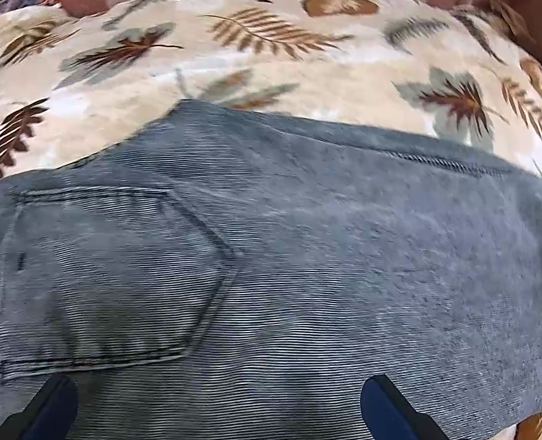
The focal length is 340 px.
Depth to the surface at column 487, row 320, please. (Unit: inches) It's 7 in away.
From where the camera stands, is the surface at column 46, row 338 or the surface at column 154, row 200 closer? Closer: the surface at column 46, row 338
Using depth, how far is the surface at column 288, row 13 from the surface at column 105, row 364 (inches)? Around 18 in, point to point.
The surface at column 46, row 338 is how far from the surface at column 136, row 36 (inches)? Best guess: 15 in.
